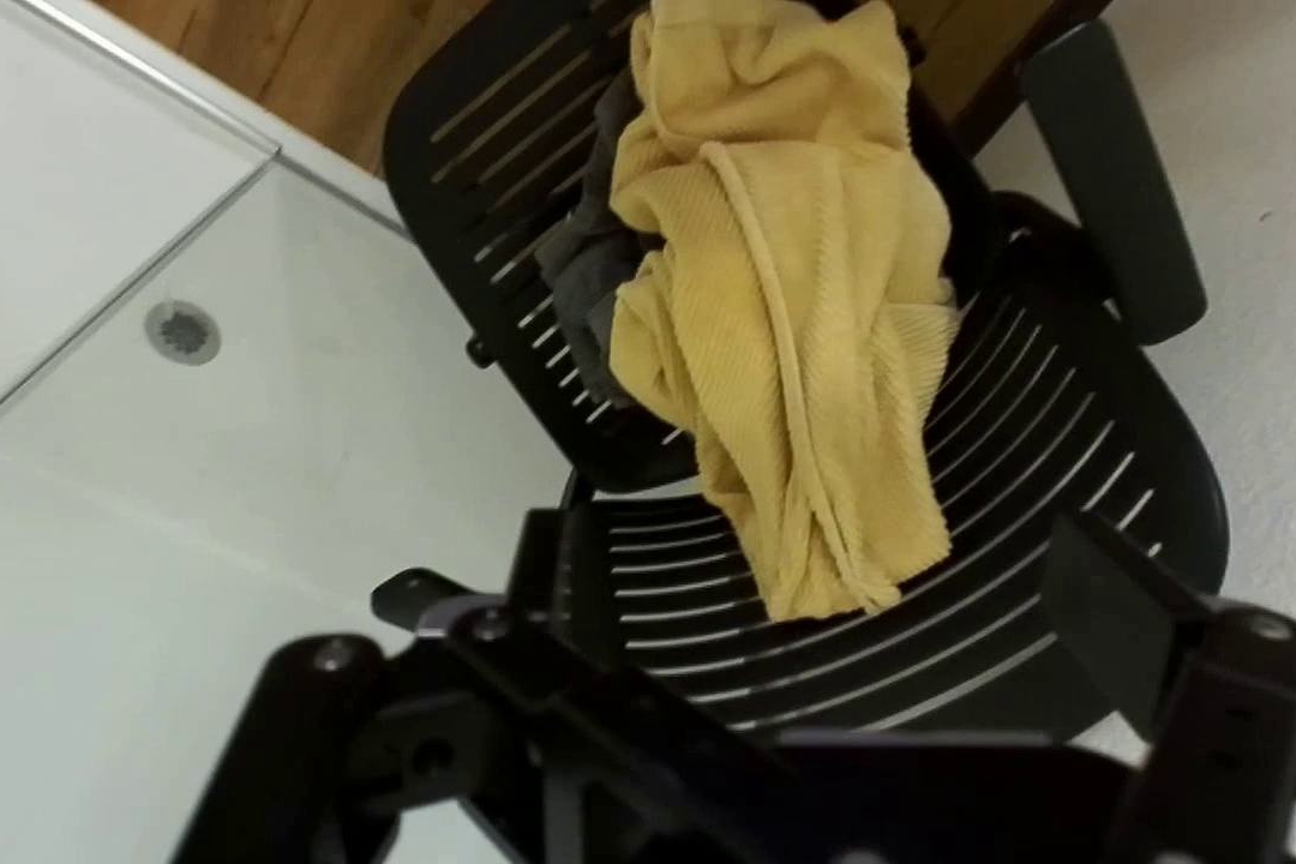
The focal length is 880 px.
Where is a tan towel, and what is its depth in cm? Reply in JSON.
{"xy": [805, 313], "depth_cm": 62.9}
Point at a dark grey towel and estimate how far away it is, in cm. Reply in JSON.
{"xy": [588, 270], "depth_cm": 80.0}
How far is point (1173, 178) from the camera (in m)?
0.850
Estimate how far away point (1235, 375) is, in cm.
68.6
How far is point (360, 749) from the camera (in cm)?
9.8
